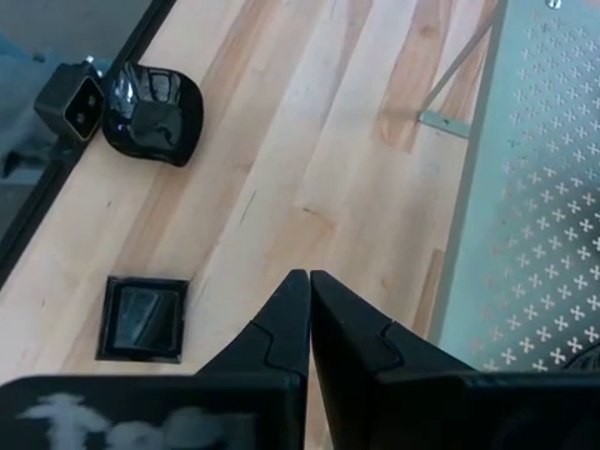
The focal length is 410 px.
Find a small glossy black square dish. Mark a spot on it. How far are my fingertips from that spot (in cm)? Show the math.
Where the fingertips would meet: at (319, 294), depth ~ 10.9 cm
Small glossy black square dish: at (140, 336), depth ~ 30.4 cm
Ahead = object depth - fingertip depth = 30.4 - 10.9 = 19.5 cm
Right of the fingertips ~ -11.4 cm
Down from the fingertips ~ 6.5 cm
Distance = sqrt(ahead**2 + right**2 + down**2) = sqrt(19.5**2 + (-11.4)**2 + 6.5**2) = 23.5 cm
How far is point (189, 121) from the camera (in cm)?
34.7
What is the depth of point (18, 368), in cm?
30.0
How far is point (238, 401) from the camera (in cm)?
3.5
